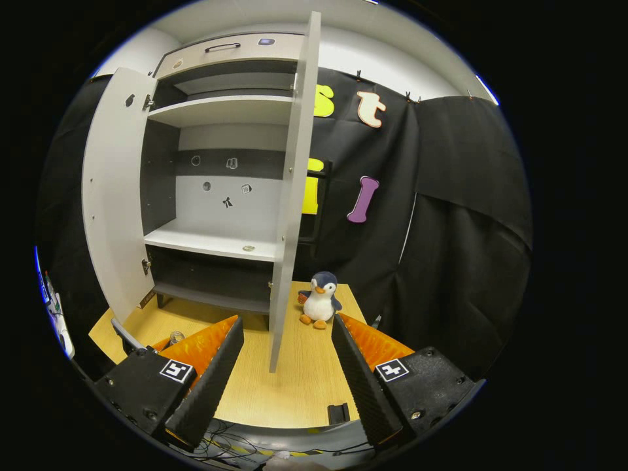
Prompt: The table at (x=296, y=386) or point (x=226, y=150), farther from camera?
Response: Point (x=226, y=150)

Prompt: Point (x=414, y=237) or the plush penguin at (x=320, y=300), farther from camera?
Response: Point (x=414, y=237)

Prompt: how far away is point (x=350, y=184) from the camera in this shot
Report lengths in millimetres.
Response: 1108mm

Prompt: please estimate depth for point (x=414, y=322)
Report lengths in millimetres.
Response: 1018mm

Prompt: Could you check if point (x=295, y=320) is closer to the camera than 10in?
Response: No

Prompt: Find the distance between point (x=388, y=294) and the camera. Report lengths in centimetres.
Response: 135.6cm

